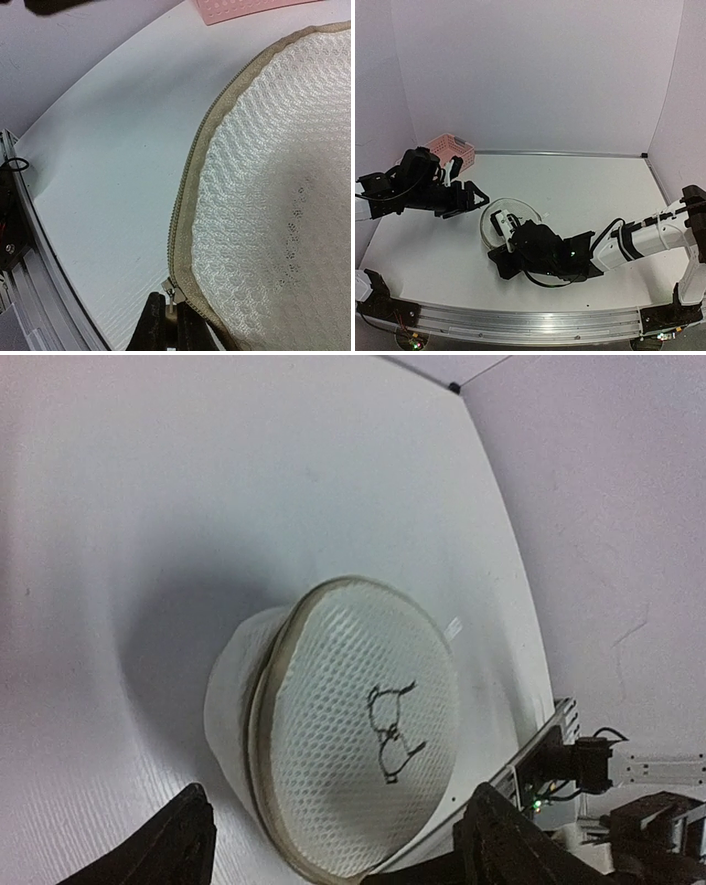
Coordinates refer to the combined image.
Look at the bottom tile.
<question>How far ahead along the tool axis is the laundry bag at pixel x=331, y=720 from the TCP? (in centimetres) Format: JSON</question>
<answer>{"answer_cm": 6.8}</answer>
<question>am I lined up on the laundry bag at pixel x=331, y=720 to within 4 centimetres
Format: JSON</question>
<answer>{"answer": true}</answer>
